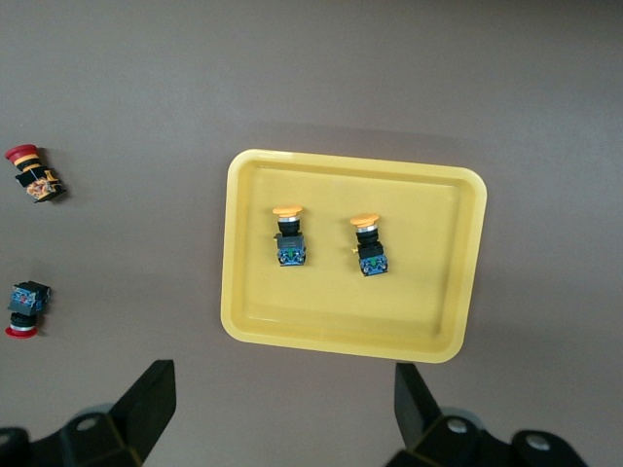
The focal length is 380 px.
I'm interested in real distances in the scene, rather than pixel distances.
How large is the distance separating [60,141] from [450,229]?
1.825 ft

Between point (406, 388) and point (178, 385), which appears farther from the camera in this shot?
point (178, 385)

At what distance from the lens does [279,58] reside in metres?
0.49

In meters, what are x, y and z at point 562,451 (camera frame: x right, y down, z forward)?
(0.062, 0.054, 0.093)

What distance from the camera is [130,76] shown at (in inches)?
19.94

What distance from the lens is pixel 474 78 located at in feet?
1.56

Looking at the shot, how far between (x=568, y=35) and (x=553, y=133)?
118mm

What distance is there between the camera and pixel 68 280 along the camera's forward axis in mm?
560

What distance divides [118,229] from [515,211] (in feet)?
1.81

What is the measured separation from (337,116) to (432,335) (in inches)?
13.03

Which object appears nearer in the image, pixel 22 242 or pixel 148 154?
pixel 148 154

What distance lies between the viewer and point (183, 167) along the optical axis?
0.52m

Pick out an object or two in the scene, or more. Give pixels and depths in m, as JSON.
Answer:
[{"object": "yellow tray", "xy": [340, 321], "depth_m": 0.541}]

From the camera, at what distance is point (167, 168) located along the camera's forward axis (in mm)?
523

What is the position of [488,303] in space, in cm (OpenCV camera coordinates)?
(24.1, 9.4, 51.9)

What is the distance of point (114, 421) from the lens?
0.11 metres

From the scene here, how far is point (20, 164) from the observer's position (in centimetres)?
50.5
